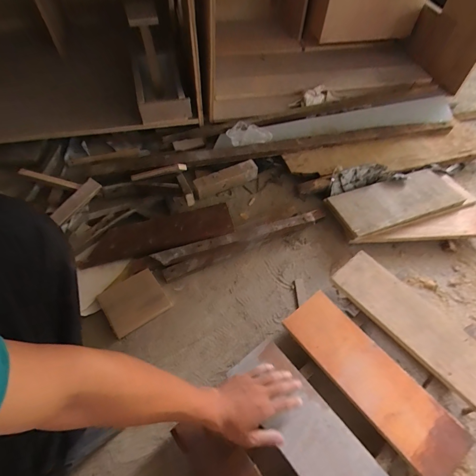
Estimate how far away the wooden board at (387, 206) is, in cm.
84.7
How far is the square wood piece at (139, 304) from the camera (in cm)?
69.0
